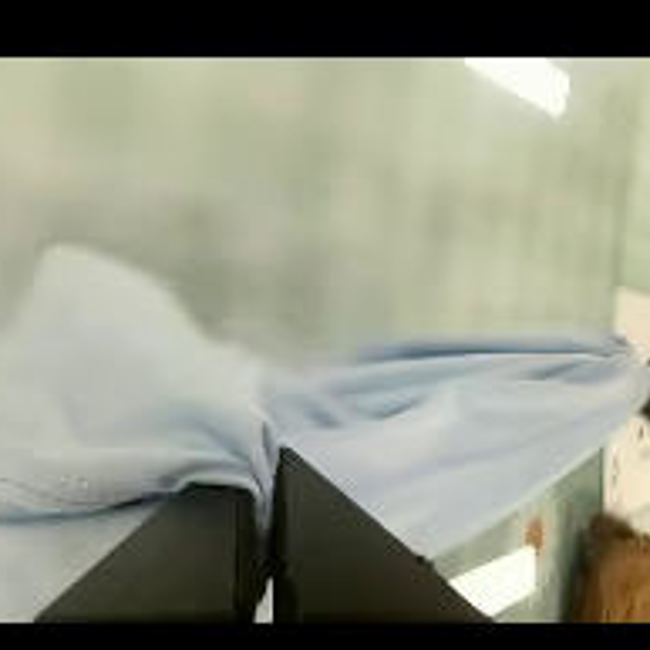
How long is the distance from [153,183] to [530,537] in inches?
20.80

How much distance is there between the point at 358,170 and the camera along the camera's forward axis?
0.516 meters

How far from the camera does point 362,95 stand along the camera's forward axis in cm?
50.7

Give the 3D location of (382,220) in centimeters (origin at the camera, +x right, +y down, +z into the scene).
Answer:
(3.8, -6.9, 54.4)

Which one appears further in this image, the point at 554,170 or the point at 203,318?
the point at 554,170

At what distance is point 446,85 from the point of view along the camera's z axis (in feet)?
1.913

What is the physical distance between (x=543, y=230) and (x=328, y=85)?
0.328m

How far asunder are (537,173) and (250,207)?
1.187 feet

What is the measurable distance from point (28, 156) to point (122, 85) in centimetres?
5.8

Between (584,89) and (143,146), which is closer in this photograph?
(143,146)

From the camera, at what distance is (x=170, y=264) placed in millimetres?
401

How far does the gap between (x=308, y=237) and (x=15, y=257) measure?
0.638 ft

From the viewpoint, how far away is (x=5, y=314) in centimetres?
32.6

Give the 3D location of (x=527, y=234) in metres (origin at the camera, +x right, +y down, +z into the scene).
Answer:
(0.174, -0.079, 0.715)

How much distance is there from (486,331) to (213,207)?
12.43 inches

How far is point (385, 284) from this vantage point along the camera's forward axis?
55.4cm

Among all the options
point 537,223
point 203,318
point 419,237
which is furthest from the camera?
point 537,223

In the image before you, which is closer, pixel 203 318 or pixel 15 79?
pixel 15 79

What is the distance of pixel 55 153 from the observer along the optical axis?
13.42 inches

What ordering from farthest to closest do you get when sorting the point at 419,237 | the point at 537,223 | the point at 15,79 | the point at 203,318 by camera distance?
the point at 537,223
the point at 419,237
the point at 203,318
the point at 15,79

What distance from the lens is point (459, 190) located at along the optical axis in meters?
0.620

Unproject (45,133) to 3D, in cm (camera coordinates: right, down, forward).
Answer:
(-11.7, -8.1, 33.5)

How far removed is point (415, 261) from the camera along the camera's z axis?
0.582 metres
